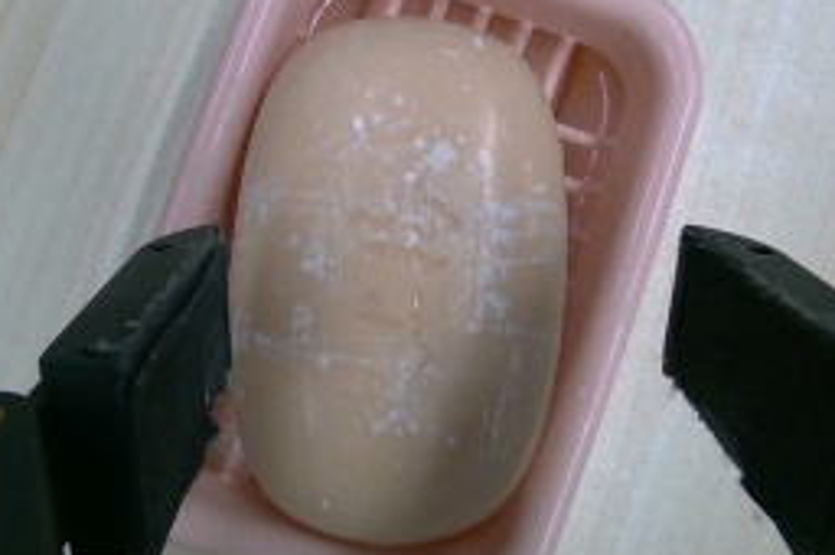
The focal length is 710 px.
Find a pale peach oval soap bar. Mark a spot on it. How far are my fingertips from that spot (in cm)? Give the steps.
Where the fingertips would meet: at (448, 276), depth ≈ 11.4 cm
Pale peach oval soap bar: at (399, 269), depth ≈ 11.4 cm
Forward = object depth - fingertip depth = 11.4 - 11.4 = 0.0 cm
Right of the fingertips ≈ -0.8 cm
Down from the fingertips ≈ -0.1 cm
Distance = √(forward² + right² + down²) = √(0.0² + (-0.8)² + (-0.1)²) = 0.8 cm
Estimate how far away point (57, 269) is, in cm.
15.7
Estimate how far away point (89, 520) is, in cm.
6.9
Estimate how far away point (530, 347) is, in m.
0.117
